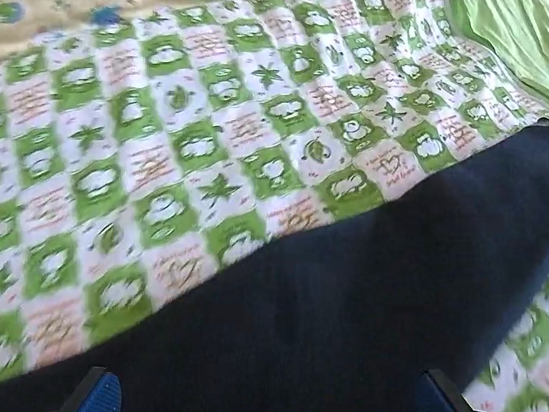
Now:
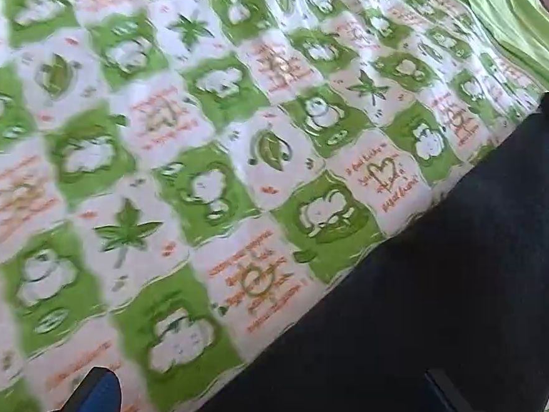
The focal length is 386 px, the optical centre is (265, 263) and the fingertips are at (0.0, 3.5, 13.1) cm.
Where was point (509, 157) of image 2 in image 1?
[495, 153]
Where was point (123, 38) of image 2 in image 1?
[221, 78]
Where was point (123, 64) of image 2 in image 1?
[221, 95]
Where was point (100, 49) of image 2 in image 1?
[206, 84]
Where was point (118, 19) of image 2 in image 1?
[218, 65]
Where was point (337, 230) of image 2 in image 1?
[352, 195]
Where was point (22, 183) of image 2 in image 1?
[153, 159]
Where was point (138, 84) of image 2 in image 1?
[231, 108]
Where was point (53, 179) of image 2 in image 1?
[173, 158]
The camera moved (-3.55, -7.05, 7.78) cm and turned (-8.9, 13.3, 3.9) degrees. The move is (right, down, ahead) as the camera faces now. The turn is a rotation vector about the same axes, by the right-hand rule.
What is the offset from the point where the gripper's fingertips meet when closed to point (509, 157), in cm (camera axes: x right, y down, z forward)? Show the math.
Same point in image 1: (495, 153)
Lens distortion: noticeable, but triangulation still works here
Without the rotation = (495, 153) rotated by (8.9, -13.3, -3.9) degrees = (387, 87)
Shift in x = 387 − 509 = -122 px
Pixels from centre = 387 − 265 = 122 px
Depth = (focal length × move right − pixels from centre × move ahead) ÷ shift = (386 × (-3.55) − 122 × 7.78) ÷ (-122) = (-1370.3 − 949.16) ÷ (-122) = -2319.46 ÷ (-122) = 19.0 cm
Right of the camera ≈ 14.5 cm
Down from the camera ≈ -6.3 cm
Offset = (right, down, depth) − fingertips = (14.5, -6.3, 19.0) − (0.0, 3.5, 13.1) = (14.5, -9.8, 5.9) cm
Between the fingers? no
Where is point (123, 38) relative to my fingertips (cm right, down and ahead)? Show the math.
Same point in image 1: (221, 78)
Lens distortion: too large to triangulate
Estimated depth ≈ 17.3 cm
Right of the camera ≈ -7.7 cm
Down from the camera ≈ -12.2 cm
Offset = (right, down, depth) − fingertips = (-7.7, -12.2, 17.3) − (0.0, 3.5, 13.1) = (-7.7, -15.7, 4.2) cm
Between the fingers? no
